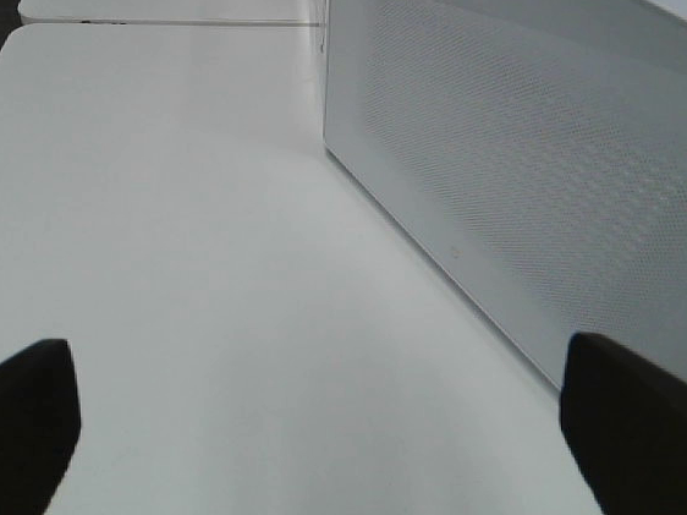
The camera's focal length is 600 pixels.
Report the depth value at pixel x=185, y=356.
39.5 cm

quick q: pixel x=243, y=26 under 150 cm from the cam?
yes

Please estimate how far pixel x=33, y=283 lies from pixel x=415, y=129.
28.8 cm

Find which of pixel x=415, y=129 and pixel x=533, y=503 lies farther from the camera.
pixel x=415, y=129

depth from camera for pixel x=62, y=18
64.6 cm

